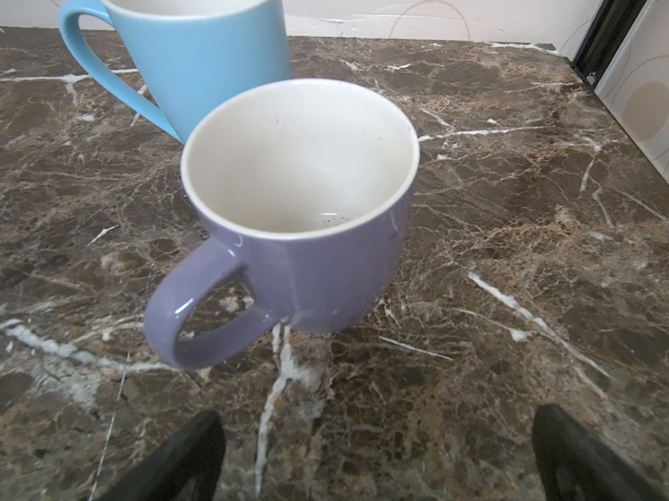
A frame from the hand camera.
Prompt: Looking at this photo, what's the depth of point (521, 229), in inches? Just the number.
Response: 7.9

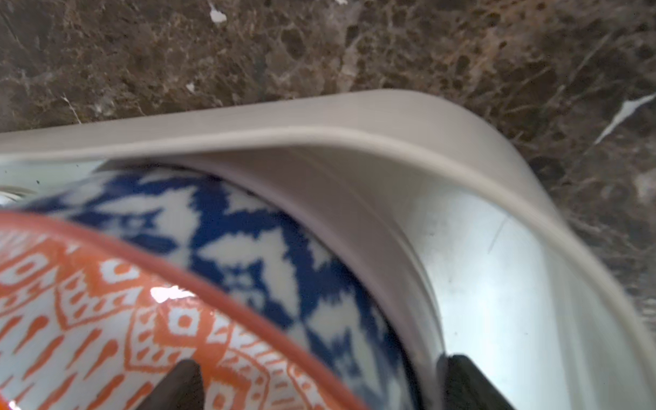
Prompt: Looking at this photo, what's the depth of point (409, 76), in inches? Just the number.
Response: 4.6

